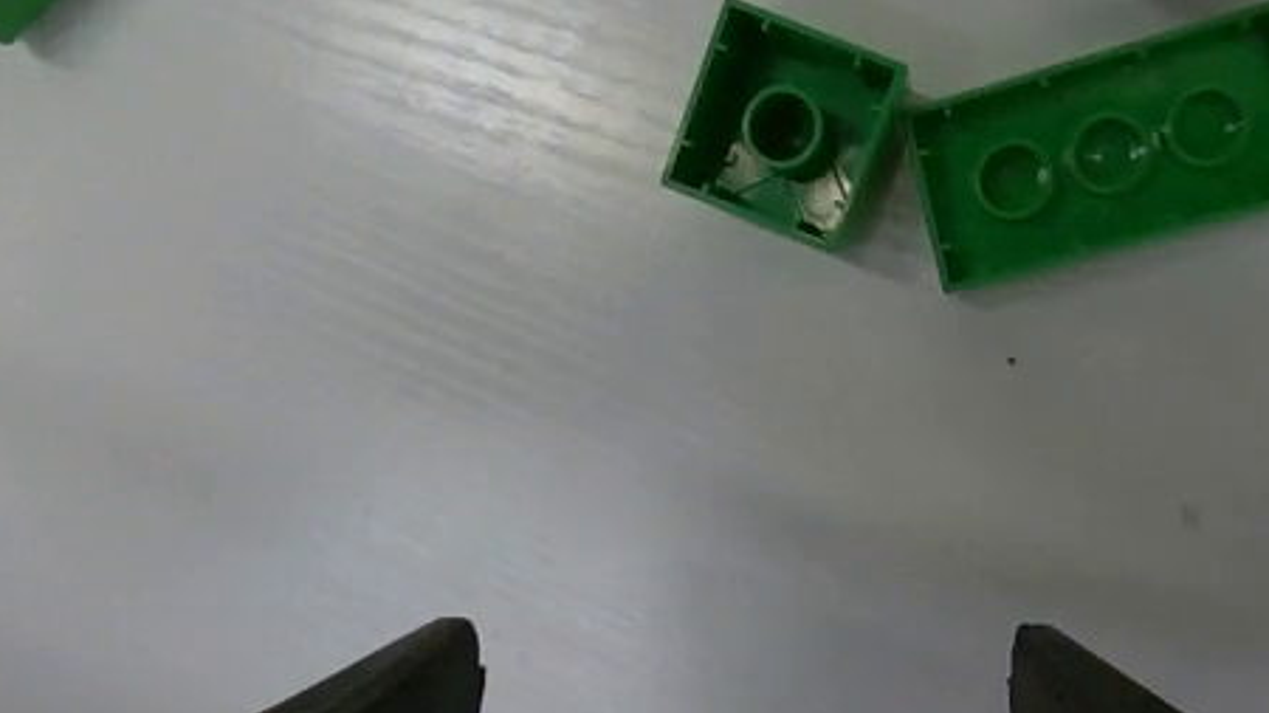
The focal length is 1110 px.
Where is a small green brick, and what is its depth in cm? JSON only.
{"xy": [788, 136], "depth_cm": 18.4}
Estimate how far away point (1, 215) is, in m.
0.227
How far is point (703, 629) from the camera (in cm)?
22.0
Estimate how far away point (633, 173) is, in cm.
20.5
